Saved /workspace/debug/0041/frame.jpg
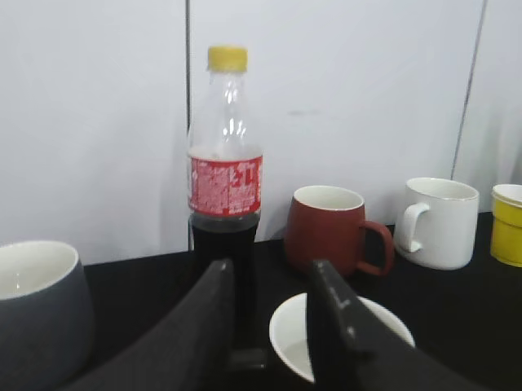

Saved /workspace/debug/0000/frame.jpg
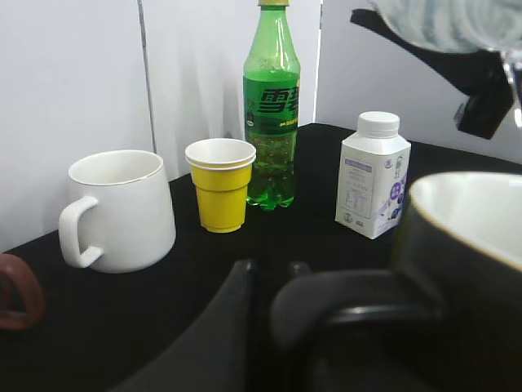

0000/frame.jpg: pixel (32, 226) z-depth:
404 millimetres
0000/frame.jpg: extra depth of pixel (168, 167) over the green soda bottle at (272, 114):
108 millimetres
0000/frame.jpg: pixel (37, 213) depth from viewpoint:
406 millimetres
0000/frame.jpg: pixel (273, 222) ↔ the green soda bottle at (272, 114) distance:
118 millimetres
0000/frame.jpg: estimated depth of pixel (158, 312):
311 millimetres
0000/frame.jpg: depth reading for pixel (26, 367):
261 millimetres
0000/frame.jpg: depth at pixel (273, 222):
445 millimetres
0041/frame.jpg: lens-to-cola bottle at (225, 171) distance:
295 millimetres
